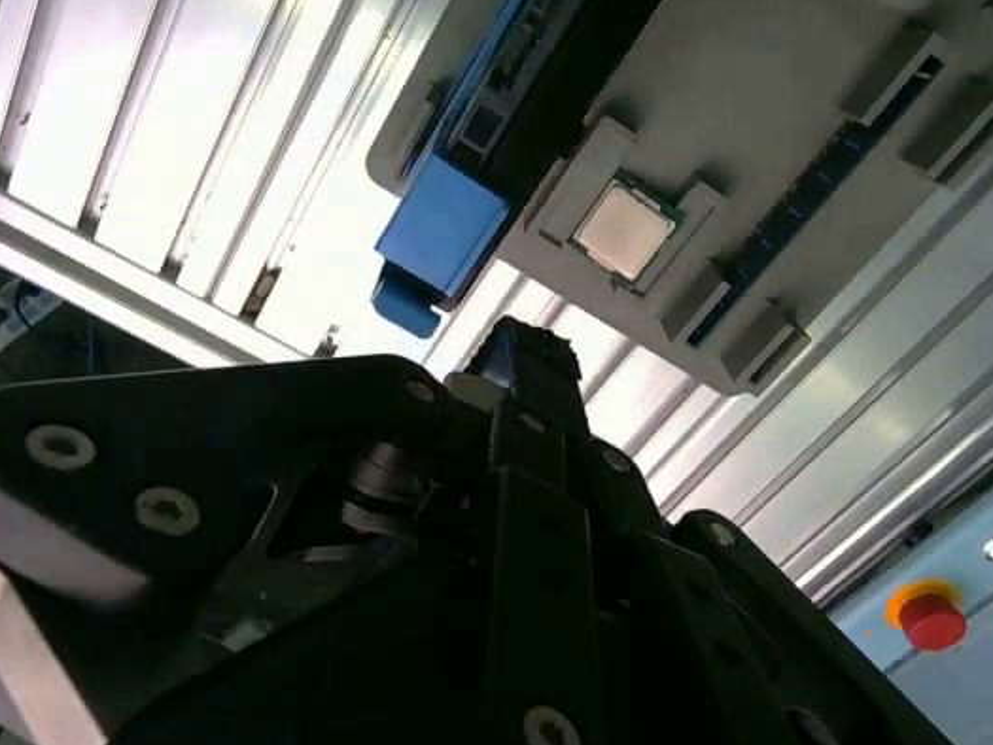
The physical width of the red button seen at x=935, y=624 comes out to 3 centimeters.
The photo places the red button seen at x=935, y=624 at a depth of 38 centimeters.
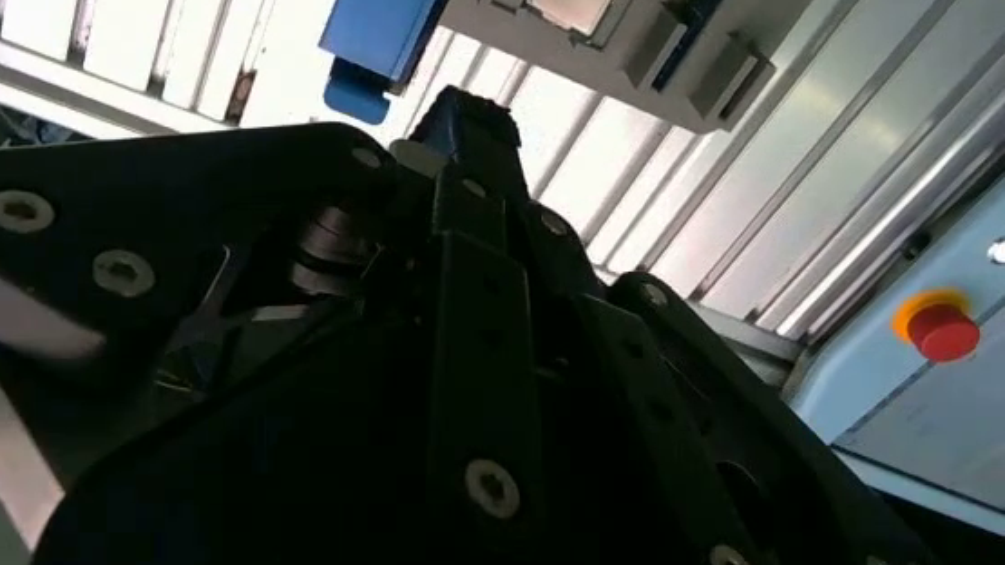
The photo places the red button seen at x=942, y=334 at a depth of 36 centimeters.
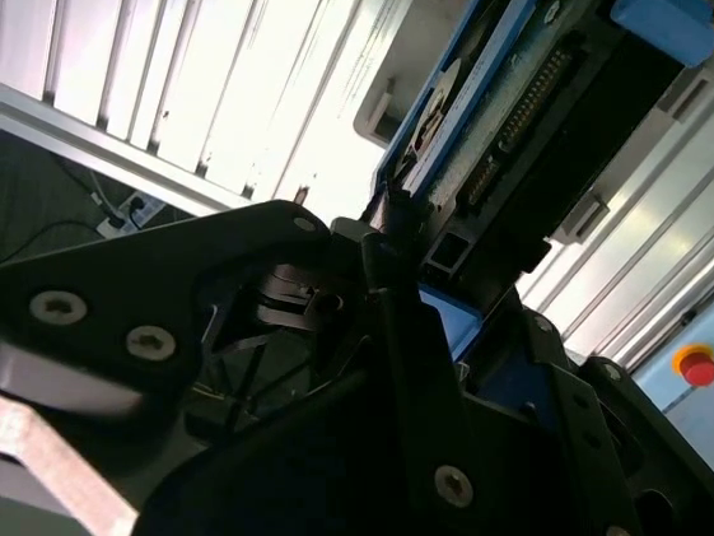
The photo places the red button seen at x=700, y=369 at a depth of 44 centimeters.
